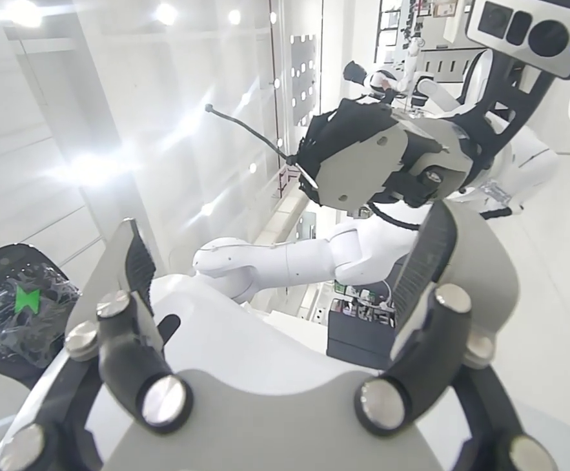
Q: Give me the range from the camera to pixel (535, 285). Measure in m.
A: 1.846 metres
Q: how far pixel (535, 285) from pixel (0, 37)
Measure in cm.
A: 561.1 centimetres
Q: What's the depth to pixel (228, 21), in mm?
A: 5259 millimetres
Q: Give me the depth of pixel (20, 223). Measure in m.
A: 3.902 metres
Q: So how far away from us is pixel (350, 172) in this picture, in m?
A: 0.156 metres
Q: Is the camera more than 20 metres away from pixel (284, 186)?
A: no
